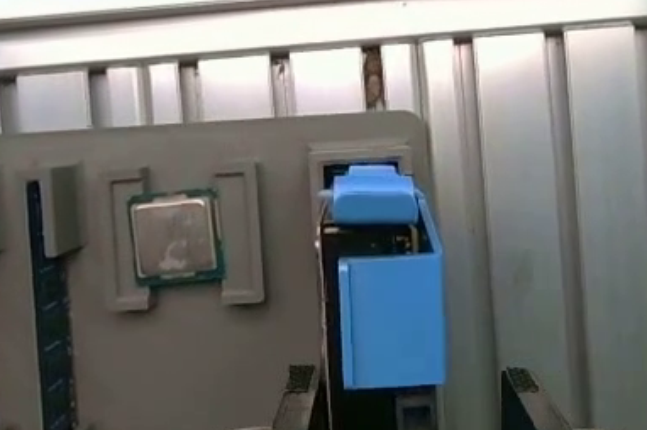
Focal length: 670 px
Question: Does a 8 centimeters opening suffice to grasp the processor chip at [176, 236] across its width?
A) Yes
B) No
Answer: A

